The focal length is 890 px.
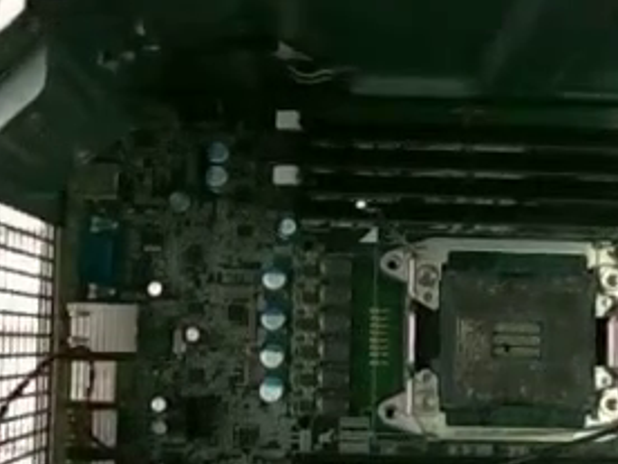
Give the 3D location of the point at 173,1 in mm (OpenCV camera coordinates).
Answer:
(-36, -62, 246)

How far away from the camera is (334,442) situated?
329mm

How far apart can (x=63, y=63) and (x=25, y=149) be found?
0.029m

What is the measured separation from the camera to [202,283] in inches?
13.30

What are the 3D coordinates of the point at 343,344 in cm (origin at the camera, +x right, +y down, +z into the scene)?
(1.3, 4.2, 32.8)

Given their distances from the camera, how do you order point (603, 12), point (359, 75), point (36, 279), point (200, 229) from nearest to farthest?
1. point (603, 12)
2. point (36, 279)
3. point (359, 75)
4. point (200, 229)

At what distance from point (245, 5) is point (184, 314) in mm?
131

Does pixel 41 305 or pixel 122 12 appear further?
pixel 41 305

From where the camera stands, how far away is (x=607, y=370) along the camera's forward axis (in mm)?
326

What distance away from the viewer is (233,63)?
1.009ft

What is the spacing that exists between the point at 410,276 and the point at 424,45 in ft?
0.291

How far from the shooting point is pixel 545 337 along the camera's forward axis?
329 millimetres

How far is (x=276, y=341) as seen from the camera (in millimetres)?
333

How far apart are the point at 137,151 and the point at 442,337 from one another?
136 millimetres

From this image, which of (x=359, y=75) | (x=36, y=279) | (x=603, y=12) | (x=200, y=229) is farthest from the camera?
(x=200, y=229)

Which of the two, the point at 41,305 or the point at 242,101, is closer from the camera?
the point at 41,305

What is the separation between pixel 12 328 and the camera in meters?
0.260

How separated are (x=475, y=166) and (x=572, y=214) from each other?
0.134ft

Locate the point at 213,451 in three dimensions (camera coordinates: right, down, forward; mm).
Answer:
(-35, 82, 329)

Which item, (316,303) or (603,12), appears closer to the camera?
(603,12)

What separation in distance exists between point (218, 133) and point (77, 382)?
107 millimetres

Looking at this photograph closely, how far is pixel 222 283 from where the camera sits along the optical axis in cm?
33.7

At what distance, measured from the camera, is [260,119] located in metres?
0.344
